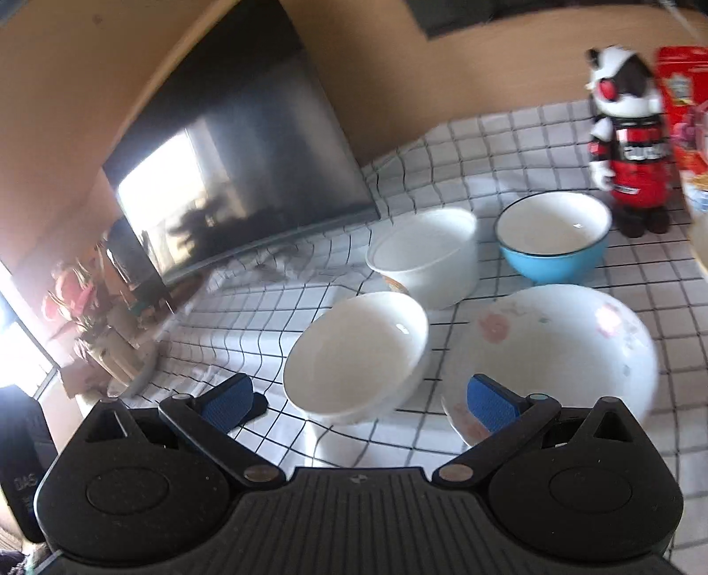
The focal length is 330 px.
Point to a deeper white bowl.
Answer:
(425, 256)

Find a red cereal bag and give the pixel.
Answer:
(682, 88)

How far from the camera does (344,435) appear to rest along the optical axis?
316mm

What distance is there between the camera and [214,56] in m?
0.392

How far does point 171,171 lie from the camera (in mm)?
585

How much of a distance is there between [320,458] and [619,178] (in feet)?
1.490

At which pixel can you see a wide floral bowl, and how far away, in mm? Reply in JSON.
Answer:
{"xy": [553, 350], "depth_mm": 269}

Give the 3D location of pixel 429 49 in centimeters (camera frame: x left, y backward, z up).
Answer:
(-10.1, -36.9, 35.4)

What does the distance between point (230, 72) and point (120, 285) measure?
84.1cm

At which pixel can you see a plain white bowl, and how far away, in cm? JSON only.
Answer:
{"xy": [359, 354], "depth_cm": 38.1}

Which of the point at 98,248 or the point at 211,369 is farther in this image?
the point at 98,248

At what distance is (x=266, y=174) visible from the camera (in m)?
0.498

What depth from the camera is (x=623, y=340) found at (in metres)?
0.211

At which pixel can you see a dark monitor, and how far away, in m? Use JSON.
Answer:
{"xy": [239, 150], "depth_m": 0.488}

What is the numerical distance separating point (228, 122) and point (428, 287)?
414mm

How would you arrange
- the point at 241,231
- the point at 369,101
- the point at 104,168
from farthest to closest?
the point at 104,168
the point at 241,231
the point at 369,101

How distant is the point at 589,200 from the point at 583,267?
0.328 ft

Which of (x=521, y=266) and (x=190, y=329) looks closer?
(x=521, y=266)

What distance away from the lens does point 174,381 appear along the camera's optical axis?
1.831ft

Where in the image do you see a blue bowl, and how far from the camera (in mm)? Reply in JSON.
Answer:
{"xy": [553, 239], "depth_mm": 342}

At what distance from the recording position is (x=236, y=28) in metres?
0.348

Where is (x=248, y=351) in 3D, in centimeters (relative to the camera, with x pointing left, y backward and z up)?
(17.1, -49.0, -8.6)

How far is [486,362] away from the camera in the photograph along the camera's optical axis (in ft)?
0.937
